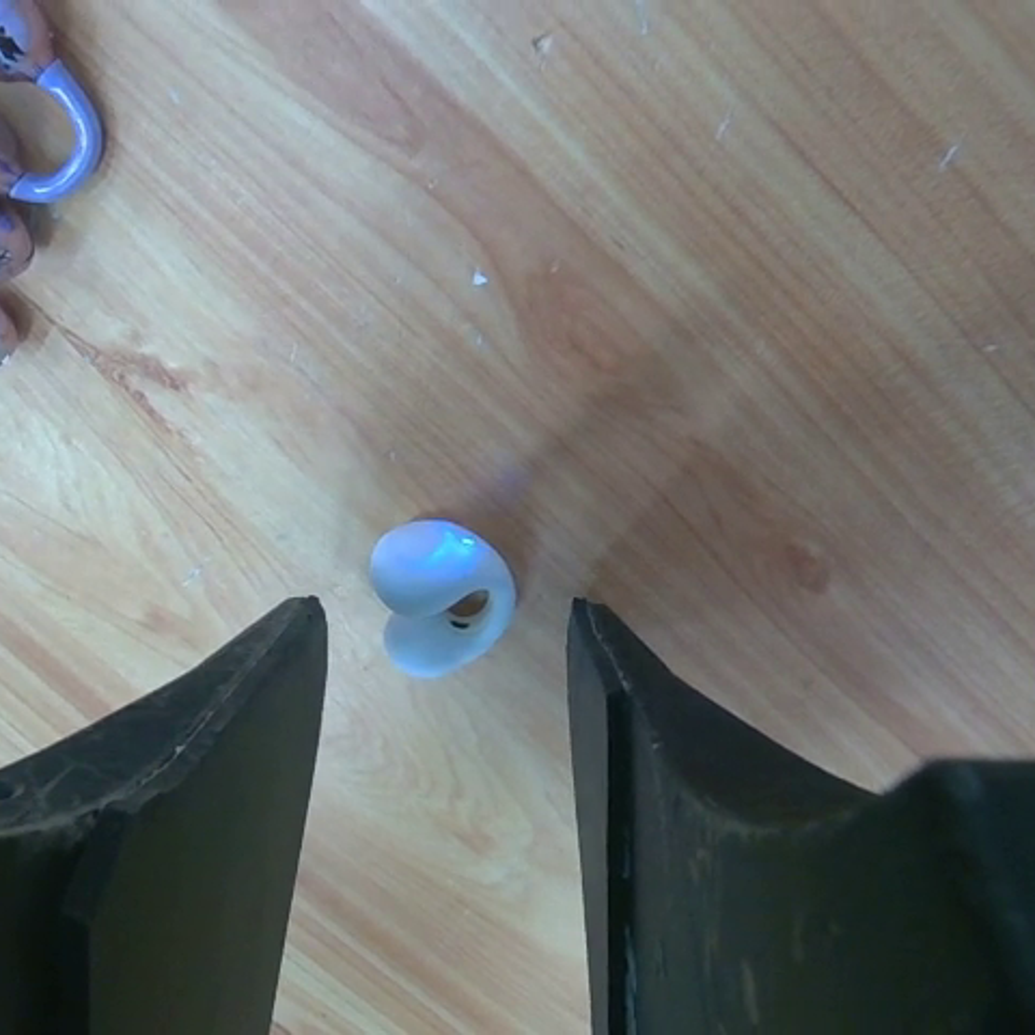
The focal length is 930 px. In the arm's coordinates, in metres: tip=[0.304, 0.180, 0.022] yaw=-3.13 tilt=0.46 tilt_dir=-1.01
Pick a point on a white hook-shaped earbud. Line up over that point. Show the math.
White hook-shaped earbud: pixel (445, 587)
Going straight down, the gripper lands at: (438, 616)
Gap right in the picture: about 0.001 m
Gap up in the picture: about 0.006 m
Picture right, in the arm's axes = (cos(yaw), sin(yaw)) = (cos(-3.13), sin(-3.13)) = (-1.000, -0.012)
Picture up, in the arm's axes = (-sin(yaw), cos(yaw)) = (0.012, -1.000)
Move = gap right * picture right + gap up * picture up = 0.001 * (-1.000, -0.012) + 0.006 * (0.012, -1.000) = (-0.001, -0.006) m
Goal = tip + move = (0.304, 0.180) + (-0.001, -0.006) = (0.303, 0.174) m
Length of the move = sqrt((-0.001)^2 + (-0.006)^2) = 0.006 m
Already lined up (within 0.02 m)? 0.006 < 0.02, so yes
